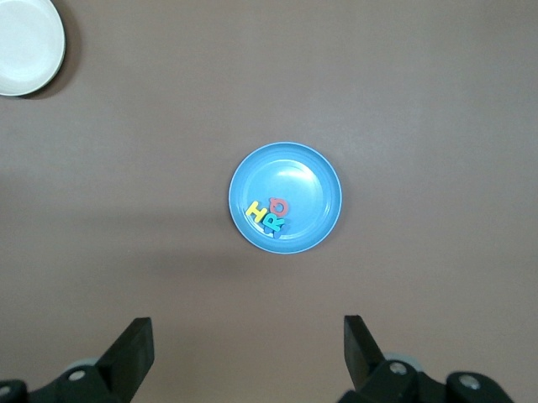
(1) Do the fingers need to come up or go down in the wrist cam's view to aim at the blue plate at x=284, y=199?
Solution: Up
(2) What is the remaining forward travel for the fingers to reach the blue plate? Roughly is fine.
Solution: About 43 centimetres
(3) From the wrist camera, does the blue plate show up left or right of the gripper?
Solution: Right
